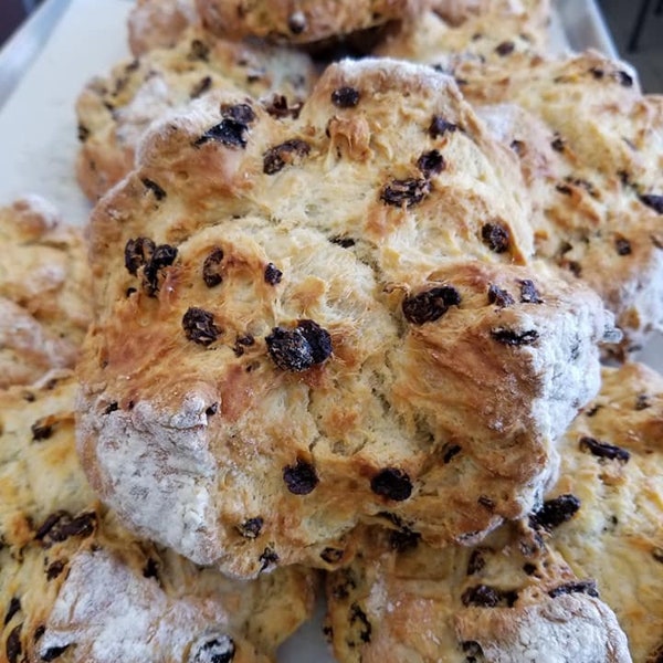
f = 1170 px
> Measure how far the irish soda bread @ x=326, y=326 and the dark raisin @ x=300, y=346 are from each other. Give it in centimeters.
around 1cm
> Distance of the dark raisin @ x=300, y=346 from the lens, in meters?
around 0.30m
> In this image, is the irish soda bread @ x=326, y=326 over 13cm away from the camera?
yes
